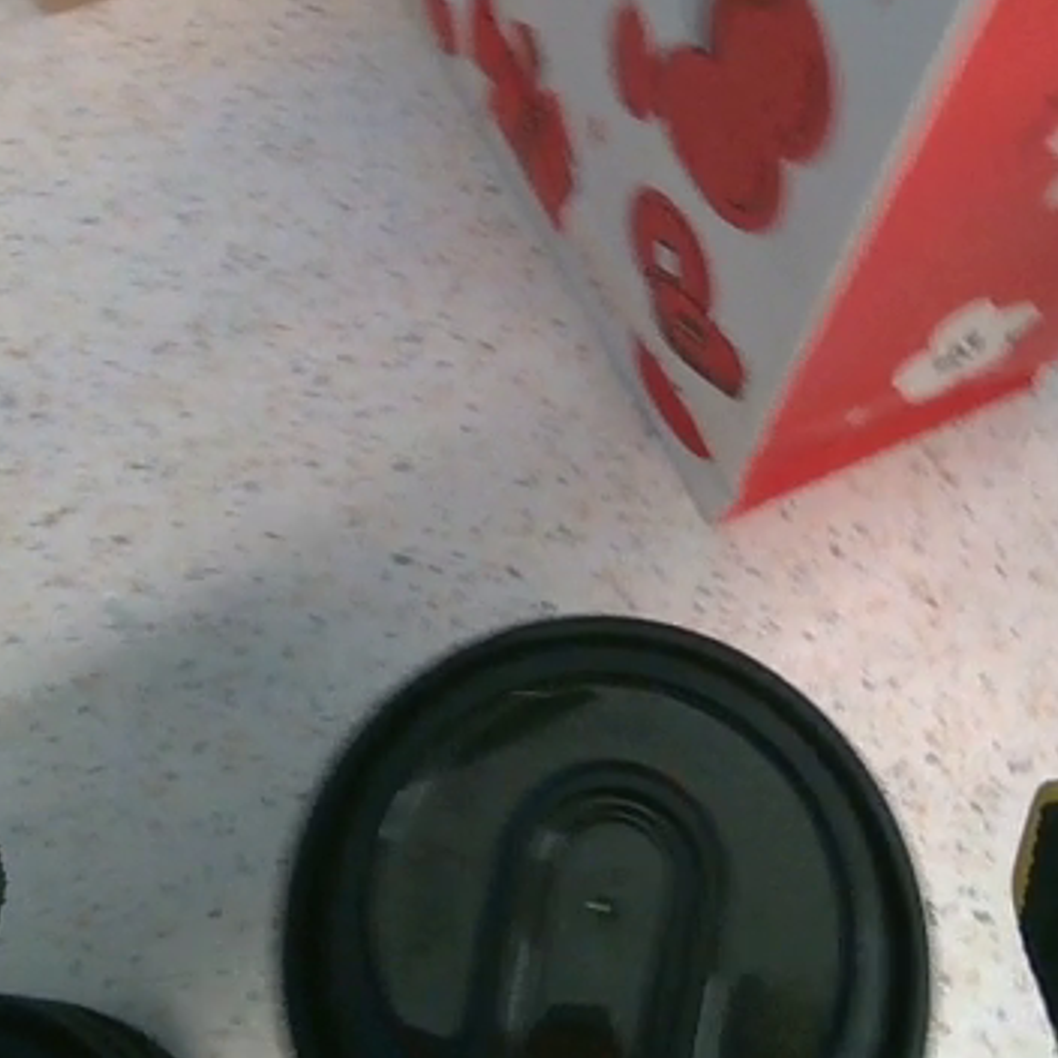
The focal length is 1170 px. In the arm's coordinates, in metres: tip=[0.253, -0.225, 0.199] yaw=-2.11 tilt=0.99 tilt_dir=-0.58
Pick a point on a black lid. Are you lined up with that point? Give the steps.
Black lid: at (605, 888)
Spot straight below the gripper: (465, 927)
Error right in the image ≈ 0.018 m
Error up in the image ≈ 0.005 m
Image right, in the arm's axes = (cos(yaw), sin(yaw)) = (cos(-2.11), sin(-2.11)) = (-0.513, -0.858)
Image up, in the arm's axes = (-sin(yaw), cos(yaw)) = (0.858, -0.513)
Move = error right · image right + error up · image up = 0.018 · (-0.513, -0.858) + 0.005 · (0.858, -0.513) = (-0.005, -0.018) m
Goal = tip + move = (0.253, -0.225) + (-0.005, -0.018) = (0.248, -0.243) m
Distance to move = √((-0.005)² + (-0.018)²) = 0.019 m
Lined up (within 0.02 m)? 0.019 < 0.02, so yes
